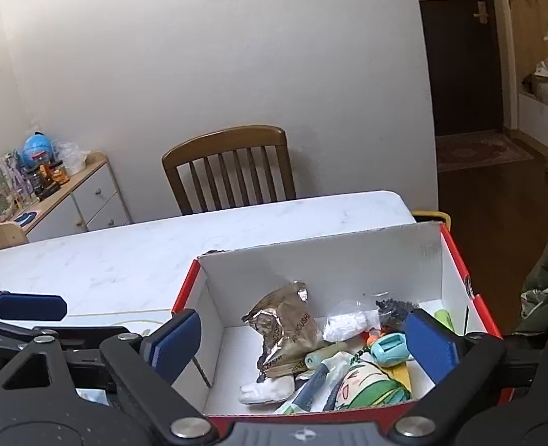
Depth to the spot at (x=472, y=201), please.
About 196 centimeters.

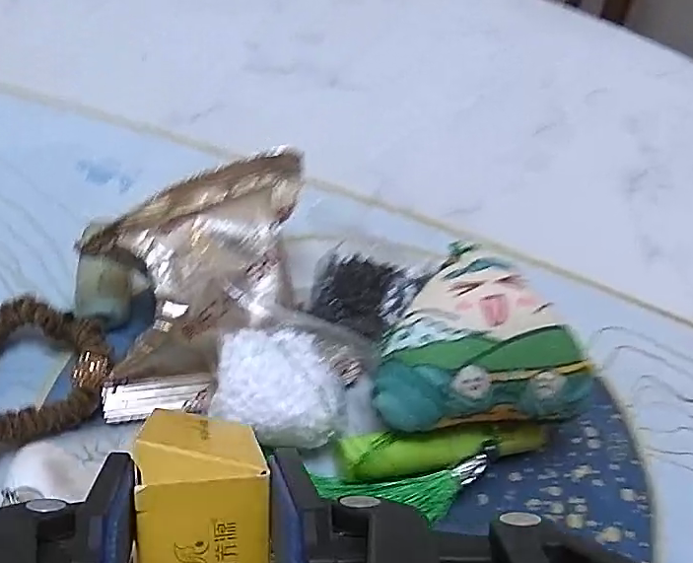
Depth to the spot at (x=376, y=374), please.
About 26 centimeters.

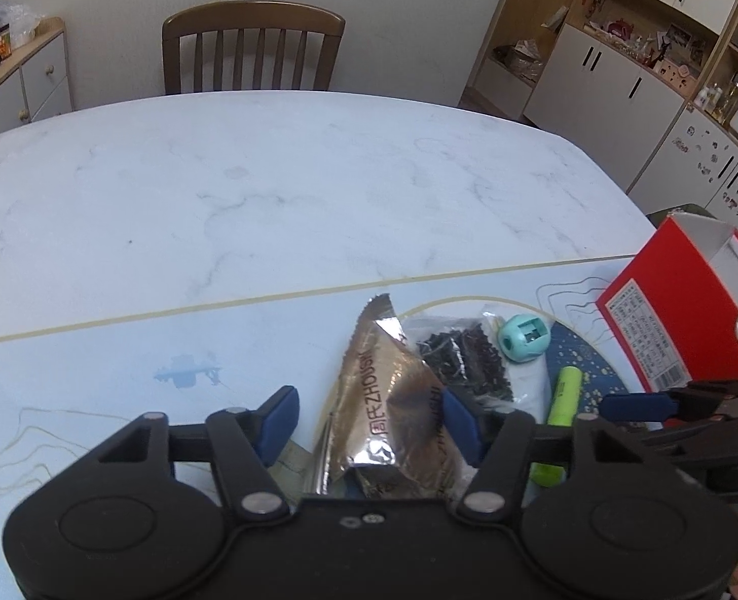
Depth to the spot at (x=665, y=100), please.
About 129 centimeters.

